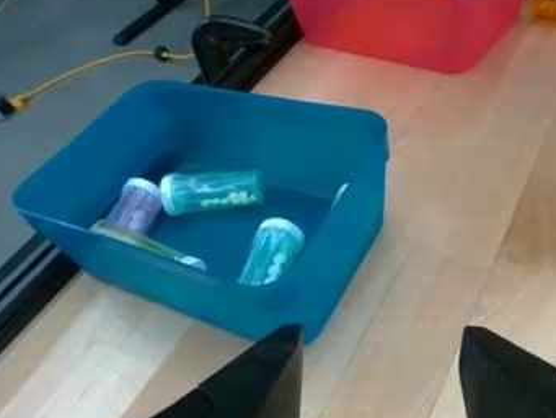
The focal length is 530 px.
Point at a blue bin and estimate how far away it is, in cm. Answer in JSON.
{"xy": [176, 126], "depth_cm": 36.5}
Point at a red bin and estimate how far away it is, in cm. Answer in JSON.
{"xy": [431, 28], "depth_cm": 39.8}
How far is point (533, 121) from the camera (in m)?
0.365
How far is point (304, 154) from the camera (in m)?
0.329
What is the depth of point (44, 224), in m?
0.282
